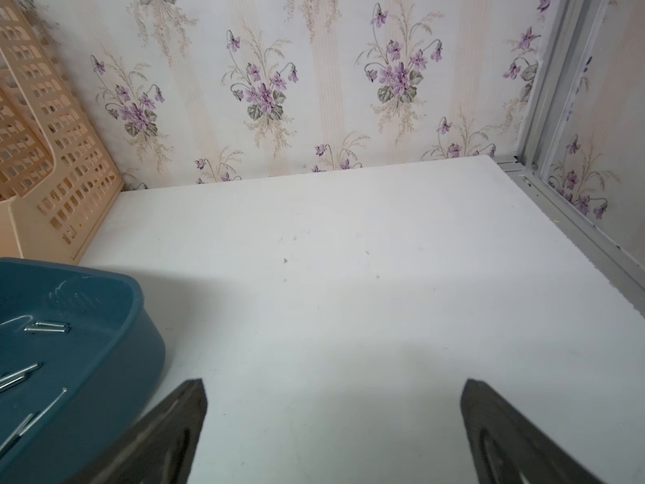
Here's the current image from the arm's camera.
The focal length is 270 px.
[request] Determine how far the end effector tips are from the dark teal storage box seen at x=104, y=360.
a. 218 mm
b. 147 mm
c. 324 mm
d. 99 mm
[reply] b
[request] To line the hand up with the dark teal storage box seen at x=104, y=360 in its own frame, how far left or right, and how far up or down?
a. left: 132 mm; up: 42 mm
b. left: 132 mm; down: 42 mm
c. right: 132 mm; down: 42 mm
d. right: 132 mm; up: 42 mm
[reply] b
